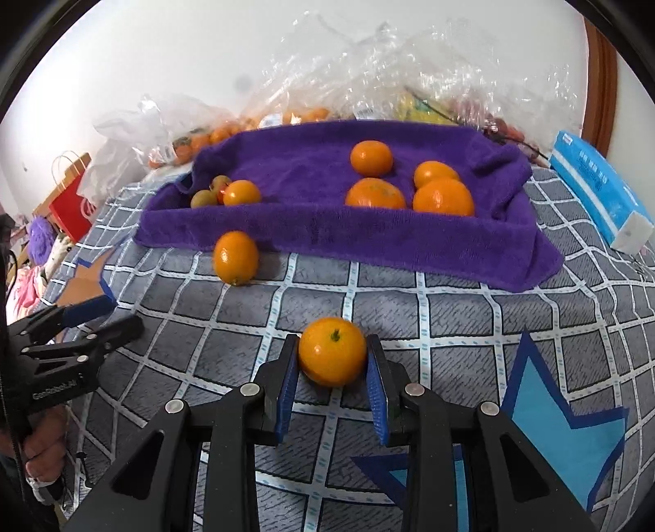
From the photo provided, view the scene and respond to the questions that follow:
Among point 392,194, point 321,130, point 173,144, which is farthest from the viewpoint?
point 173,144

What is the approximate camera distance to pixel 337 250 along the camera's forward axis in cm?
16.2

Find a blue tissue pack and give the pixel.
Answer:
(597, 192)

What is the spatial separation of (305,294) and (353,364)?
0.063m

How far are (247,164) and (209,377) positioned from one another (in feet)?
0.901

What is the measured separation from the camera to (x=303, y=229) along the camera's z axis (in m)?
0.158

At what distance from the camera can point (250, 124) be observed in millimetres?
378

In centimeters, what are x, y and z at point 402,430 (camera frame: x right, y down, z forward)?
(2.1, 4.6, 6.4)

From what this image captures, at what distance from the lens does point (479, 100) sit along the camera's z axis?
0.758 feet

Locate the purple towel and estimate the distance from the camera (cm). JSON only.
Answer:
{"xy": [310, 233], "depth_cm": 15.9}

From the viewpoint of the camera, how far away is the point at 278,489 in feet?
0.250

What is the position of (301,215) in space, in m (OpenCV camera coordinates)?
(-0.019, -0.039, 0.152)

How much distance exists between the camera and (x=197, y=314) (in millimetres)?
152

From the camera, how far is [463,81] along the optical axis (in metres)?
0.222

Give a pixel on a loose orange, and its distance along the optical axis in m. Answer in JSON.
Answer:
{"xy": [235, 257], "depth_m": 0.151}

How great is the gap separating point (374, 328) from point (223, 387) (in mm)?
87

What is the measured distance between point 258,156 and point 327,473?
34.4 centimetres

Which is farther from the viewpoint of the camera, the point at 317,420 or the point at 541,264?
the point at 541,264

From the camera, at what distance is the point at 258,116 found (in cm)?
36.4
